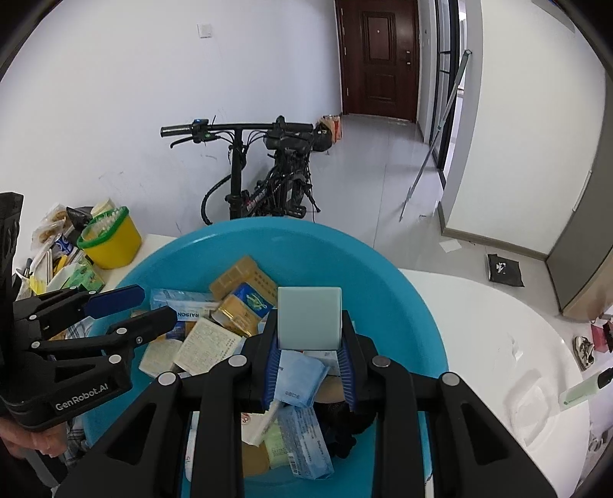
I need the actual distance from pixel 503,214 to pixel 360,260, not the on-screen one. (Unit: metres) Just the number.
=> 1.471
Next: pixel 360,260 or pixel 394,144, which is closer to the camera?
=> pixel 360,260
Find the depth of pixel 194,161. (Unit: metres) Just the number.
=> 0.930
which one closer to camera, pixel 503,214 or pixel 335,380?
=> pixel 335,380
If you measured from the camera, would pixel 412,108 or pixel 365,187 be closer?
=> pixel 365,187
